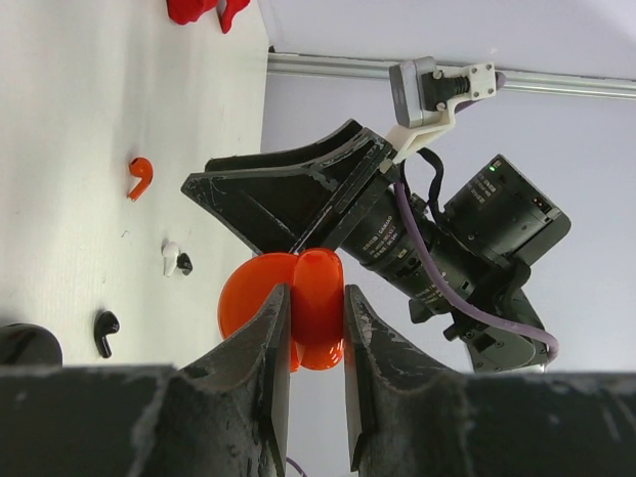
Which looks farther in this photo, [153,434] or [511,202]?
[511,202]

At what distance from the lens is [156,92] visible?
12.66 inches

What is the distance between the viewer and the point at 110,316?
0.874ft

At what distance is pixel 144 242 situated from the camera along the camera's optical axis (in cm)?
32.2

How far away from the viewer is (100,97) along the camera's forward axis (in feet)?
0.813

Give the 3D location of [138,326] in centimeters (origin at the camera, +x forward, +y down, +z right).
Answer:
(32.3, 7.1, -14.5)

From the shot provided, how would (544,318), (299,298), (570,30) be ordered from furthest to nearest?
(544,318), (570,30), (299,298)

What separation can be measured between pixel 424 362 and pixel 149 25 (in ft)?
1.072

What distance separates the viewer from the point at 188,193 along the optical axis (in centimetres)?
24.5

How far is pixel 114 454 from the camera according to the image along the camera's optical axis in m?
0.030

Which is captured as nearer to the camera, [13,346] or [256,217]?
[13,346]

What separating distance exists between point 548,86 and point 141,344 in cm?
89.8

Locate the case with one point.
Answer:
(297, 306)

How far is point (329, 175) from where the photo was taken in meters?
0.234

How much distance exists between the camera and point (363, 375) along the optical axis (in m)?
0.071

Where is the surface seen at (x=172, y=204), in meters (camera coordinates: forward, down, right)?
(0.375, -0.032, -0.136)

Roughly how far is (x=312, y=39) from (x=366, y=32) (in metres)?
0.109

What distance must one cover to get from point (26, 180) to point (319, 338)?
16.2 centimetres
